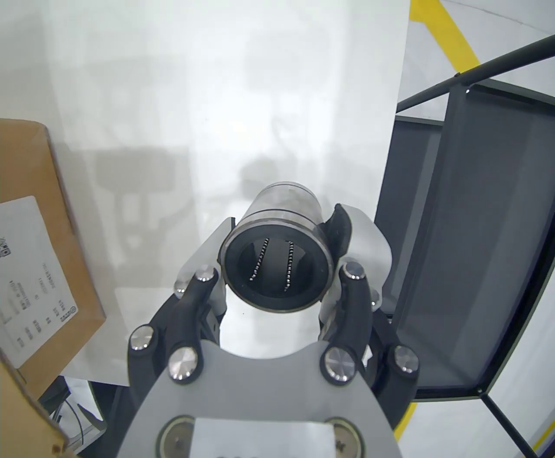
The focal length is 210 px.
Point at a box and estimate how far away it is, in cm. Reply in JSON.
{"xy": [50, 310], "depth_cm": 19.1}
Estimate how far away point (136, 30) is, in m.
0.16
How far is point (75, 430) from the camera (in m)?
1.23
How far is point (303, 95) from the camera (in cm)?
17.7
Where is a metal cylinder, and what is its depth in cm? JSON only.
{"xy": [288, 212], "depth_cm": 9.9}
